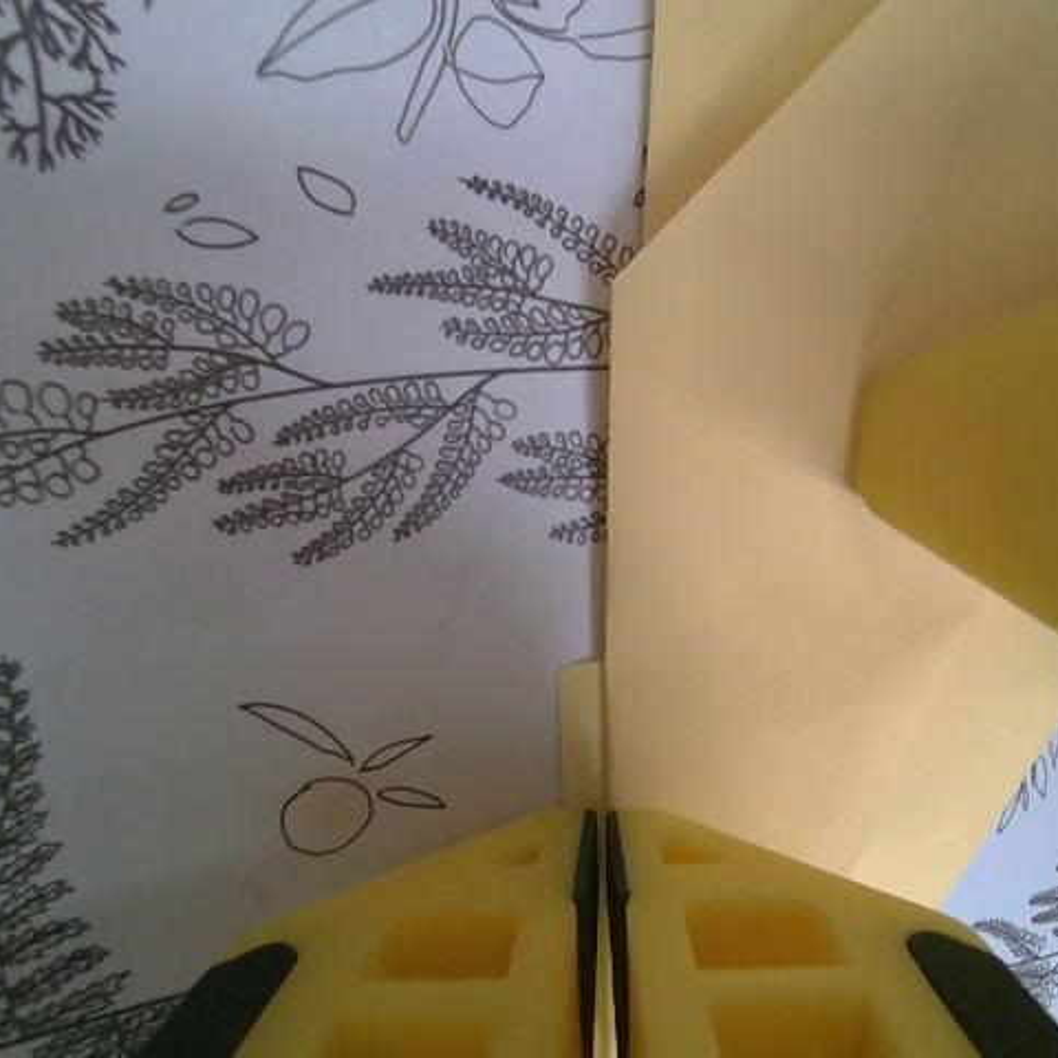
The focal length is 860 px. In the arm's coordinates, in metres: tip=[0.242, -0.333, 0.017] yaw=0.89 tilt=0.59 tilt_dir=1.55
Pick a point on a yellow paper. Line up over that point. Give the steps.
Yellow paper: at (823, 695)
Where the gripper would land: (593, 835)
Offset right in the image ≈ 0.028 m
Offset up in the image ≈ 0.013 m
Image right, in the arm's axes = (cos(yaw), sin(yaw)) = (cos(0.89), sin(0.89)) = (0.629, 0.777)
Image up, in the arm's axes = (-sin(yaw), cos(yaw)) = (-0.777, 0.629)
Move = offset right · image right + offset up · image up = 0.028 · (0.629, 0.777) + 0.013 · (-0.777, 0.629) = (0.008, 0.030) m
Goal = tip + move = (0.242, -0.333) + (0.008, 0.030) = (0.250, -0.303) m
Length of the move = √(0.008² + 0.030²) = 0.031 m
Already lined up (within 0.02 m)? 0.031 ≥ 0.02, so no
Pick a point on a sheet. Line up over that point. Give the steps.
Sheet: at (243, 276)
Where the gripper would land: (593, 835)
Offset right in the image ≈ -0.034 m
Offset up in the image ≈ 0.059 m
Image right, in the arm's axes = (cos(yaw), sin(yaw)) = (cos(0.89), sin(0.89)) = (0.629, 0.777)
Image up, in the arm's axes = (-sin(yaw), cos(yaw)) = (-0.777, 0.629)
Move = offset right · image right + offset up · image up = -0.034 · (0.629, 0.777) + 0.059 · (-0.777, 0.629) = (-0.067, 0.011) m
Goal = tip + move = (0.242, -0.333) + (-0.067, 0.011) = (0.175, -0.322) m
Length of the move = √((-0.067)² + 0.011²) = 0.068 m
Already lined up (within 0.02 m)? 0.068 ≥ 0.02, so no
